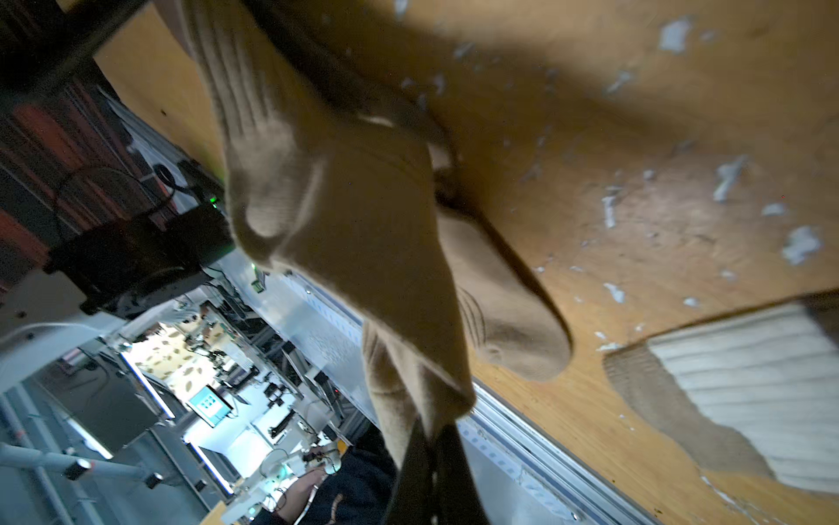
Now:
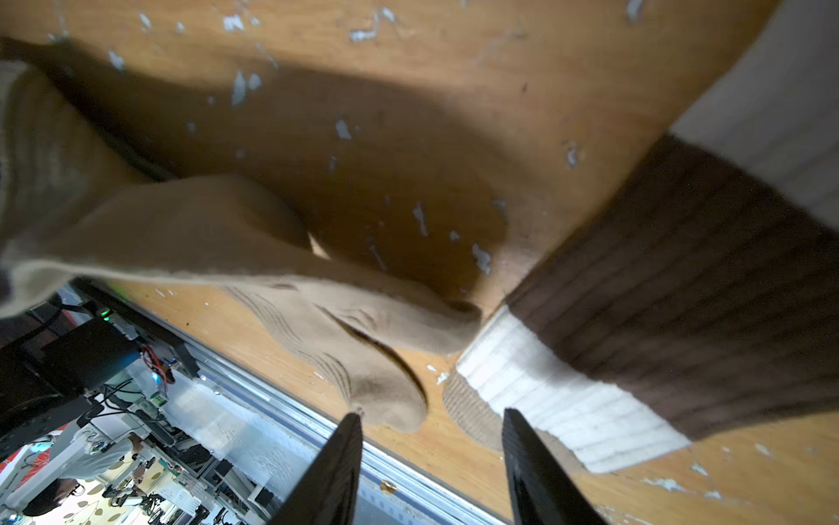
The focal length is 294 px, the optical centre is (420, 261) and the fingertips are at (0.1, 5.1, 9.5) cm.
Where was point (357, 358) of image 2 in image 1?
[505, 304]
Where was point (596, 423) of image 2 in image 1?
[834, 447]
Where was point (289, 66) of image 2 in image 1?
out of view
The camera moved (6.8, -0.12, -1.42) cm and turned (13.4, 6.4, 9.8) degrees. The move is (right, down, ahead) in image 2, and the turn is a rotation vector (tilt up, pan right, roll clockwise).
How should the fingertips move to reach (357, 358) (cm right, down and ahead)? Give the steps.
Same point in image 1: (505, 304)
Lens distortion: small
Without the rotation = (505, 304) rotated by (-13.4, -6.4, -9.8) degrees = (486, 362)
Parallax in x = 486 − 357 = 129 px
Pixels from centre = 486 − 420 = 66 px
Depth = (focal length × move right − pixels from centre × move ahead) ÷ parallax = (294 × 6.8 − 66 × (-1.42)) ÷ 129 = (1999.2 − (-93.72)) ÷ 129 = 2092.92 ÷ 129 = 16.2 cm
Right of the camera ≈ -3.5 cm
Down from the camera ≈ 5.0 cm
From the fingertips = (right, down, depth) − fingertips = (-3.5, 5.0, 16.2) − (0.1, 5.1, 9.5) = (-3.6, -0.1, 6.7) cm
Between the fingers? no
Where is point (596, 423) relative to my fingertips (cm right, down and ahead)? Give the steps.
Same point in image 1: (834, 447)
Lens distortion: small
Without the rotation = (834, 447) rotated by (-13.4, -6.4, -9.8) degrees = (829, 444)
Parallax in x = 829 − 596 = 233 px
Pixels from centre = 829 − 420 = 409 px
Depth = (focal length × move right − pixels from centre × move ahead) ÷ parallax = (294 × 6.8 − 409 × (-1.42)) ÷ 233 = (1999.2 − (-580.78)) ÷ 233 = 2579.98 ÷ 233 = 11.1 cm
Right of the camera ≈ 6.7 cm
Down from the camera ≈ 5.7 cm
From the fingertips = (right, down, depth) − fingertips = (6.7, 5.7, 11.1) − (0.1, 5.1, 9.5) = (6.6, 0.6, 1.6) cm
Between the fingers? no
